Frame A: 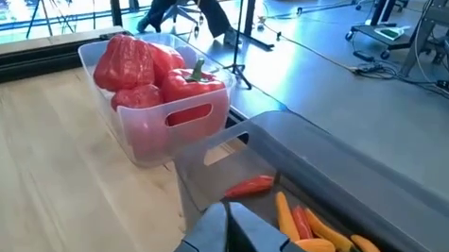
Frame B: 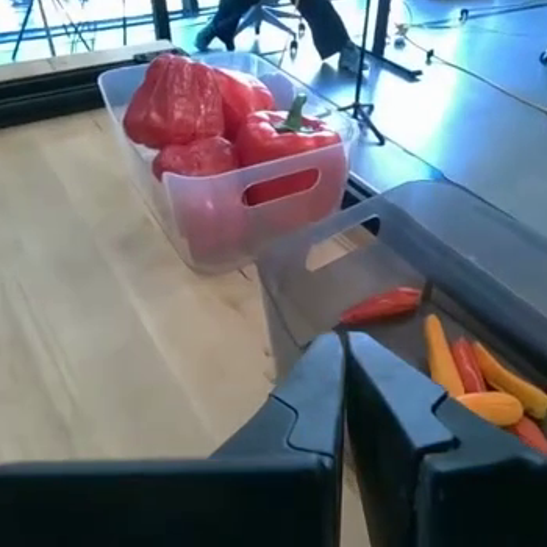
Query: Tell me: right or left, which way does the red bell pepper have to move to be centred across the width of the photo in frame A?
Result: right
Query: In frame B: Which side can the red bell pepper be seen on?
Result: left
